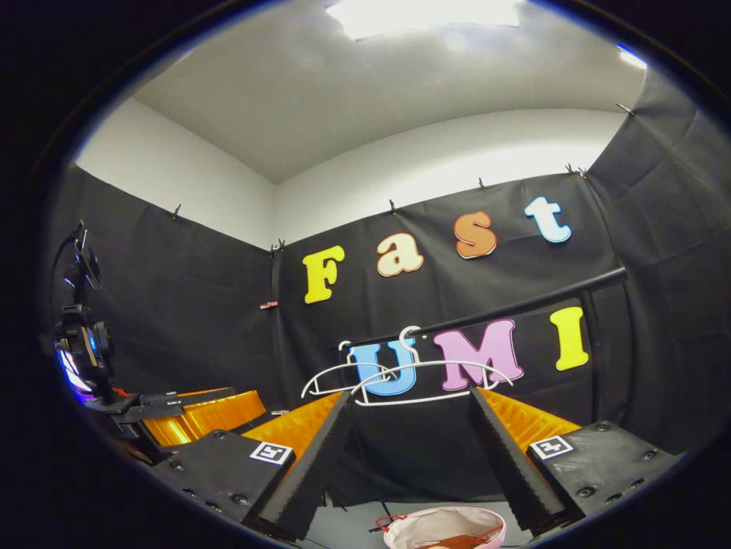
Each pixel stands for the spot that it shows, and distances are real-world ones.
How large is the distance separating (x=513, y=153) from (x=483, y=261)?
1220 mm

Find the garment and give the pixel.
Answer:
(467, 542)

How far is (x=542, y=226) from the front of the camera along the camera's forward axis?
0.93 metres

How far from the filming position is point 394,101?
1.65 m

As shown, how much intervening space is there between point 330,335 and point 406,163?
1.59m

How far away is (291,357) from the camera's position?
1.24 metres

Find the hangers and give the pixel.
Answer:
(432, 380)

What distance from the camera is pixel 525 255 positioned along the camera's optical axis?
93.1 cm

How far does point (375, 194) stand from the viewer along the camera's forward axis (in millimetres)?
1798

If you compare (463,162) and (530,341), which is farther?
(463,162)

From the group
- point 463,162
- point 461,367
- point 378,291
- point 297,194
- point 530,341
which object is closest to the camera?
point 530,341

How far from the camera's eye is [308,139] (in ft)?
6.62

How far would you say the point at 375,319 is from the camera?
1140 mm

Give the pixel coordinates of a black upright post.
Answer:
(597, 358)

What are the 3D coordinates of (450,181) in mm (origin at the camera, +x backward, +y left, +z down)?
(-1541, -580, -759)

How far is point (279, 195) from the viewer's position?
2.38 metres

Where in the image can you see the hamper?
(435, 523)

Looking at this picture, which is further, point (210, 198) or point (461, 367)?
point (210, 198)

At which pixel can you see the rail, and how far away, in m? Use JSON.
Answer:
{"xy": [518, 306], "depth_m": 0.282}

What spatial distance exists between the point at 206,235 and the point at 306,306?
0.83 metres

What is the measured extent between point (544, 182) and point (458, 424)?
149.1cm

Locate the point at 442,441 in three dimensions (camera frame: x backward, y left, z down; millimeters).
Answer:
(-797, -301, 849)
